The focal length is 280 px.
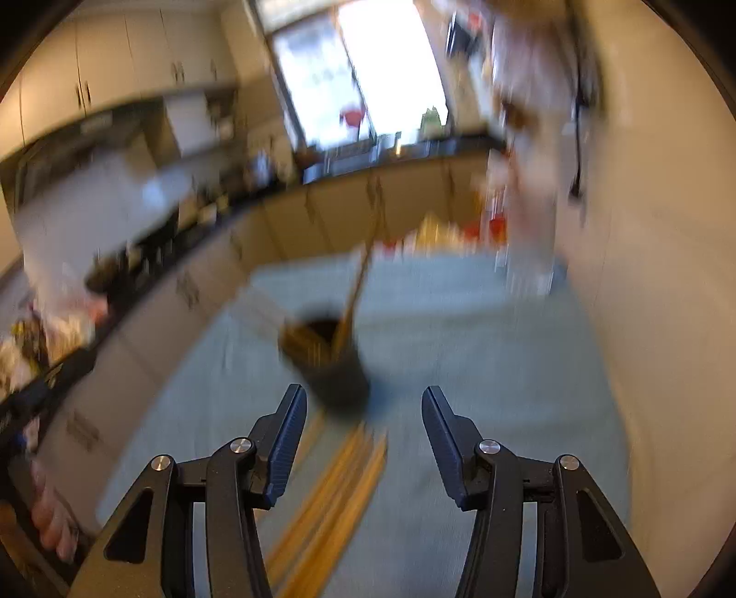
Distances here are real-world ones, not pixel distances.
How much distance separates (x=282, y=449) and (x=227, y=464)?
20 mm

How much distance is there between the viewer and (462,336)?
0.36 meters

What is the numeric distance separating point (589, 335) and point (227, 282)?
145.7cm

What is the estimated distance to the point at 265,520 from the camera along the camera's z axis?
0.749ft

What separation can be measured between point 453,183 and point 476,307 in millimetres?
1084

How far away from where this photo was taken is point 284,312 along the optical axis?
1.717 feet

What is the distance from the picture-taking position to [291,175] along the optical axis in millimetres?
1750

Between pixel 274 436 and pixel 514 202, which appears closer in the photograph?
pixel 274 436

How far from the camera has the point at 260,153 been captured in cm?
182.3

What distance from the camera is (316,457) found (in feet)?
0.92

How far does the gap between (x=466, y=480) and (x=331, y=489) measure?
22.6 cm

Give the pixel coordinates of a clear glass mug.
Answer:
[528, 272]

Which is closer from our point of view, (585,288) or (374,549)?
(374,549)

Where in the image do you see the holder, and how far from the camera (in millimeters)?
(331, 368), 273 millimeters

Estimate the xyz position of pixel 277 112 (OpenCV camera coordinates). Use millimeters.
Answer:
(-622, -1488, 1587)

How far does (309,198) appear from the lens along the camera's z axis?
147.1 centimetres

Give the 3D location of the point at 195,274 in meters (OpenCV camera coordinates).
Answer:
(-0.772, -0.196, 1.131)

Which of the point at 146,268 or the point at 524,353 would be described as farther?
the point at 146,268

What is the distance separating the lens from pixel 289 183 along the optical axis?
61.31 inches
